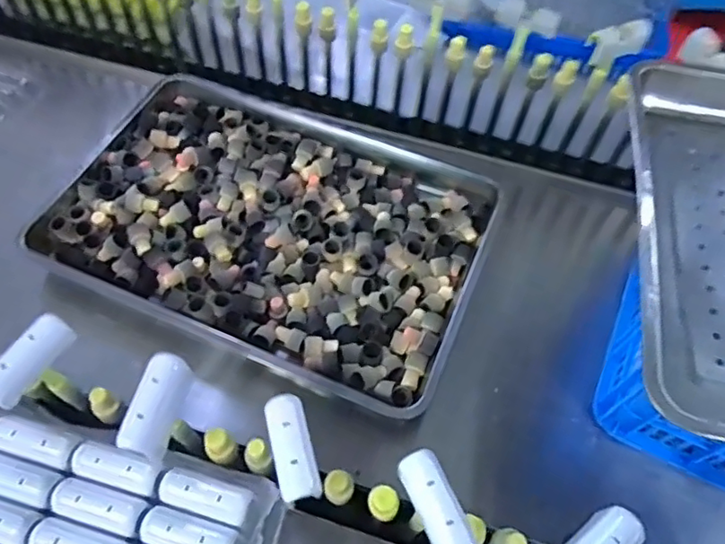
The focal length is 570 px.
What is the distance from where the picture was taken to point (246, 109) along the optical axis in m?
0.908

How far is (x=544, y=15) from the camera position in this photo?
71.6 cm

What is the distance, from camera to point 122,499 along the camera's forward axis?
46.6 cm

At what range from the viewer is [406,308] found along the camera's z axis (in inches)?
29.64

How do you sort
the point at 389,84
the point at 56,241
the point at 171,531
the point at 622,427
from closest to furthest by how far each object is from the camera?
the point at 171,531 < the point at 622,427 < the point at 56,241 < the point at 389,84

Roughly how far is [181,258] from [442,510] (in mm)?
501

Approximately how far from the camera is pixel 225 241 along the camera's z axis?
77.4 centimetres

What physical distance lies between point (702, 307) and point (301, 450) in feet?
1.164

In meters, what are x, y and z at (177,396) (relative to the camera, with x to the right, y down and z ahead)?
(-0.146, 0.098, 0.449)

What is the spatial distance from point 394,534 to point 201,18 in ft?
2.587

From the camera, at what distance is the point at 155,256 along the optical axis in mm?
756

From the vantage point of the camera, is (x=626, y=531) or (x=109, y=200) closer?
(x=626, y=531)

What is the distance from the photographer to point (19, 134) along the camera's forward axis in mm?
855

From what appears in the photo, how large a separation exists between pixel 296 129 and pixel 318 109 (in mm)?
74

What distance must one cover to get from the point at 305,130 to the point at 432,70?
22.2cm

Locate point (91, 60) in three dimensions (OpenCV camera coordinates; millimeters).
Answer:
(-466, -364, 980)

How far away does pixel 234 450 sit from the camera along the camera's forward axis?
0.507m

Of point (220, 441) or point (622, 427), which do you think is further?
point (622, 427)

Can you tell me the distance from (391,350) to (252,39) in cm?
53.3

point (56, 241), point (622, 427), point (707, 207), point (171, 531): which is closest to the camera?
point (171, 531)

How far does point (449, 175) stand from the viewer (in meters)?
0.919

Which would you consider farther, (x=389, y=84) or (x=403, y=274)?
(x=389, y=84)

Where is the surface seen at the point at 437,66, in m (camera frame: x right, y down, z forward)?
(0.109, -0.299, 0.830)
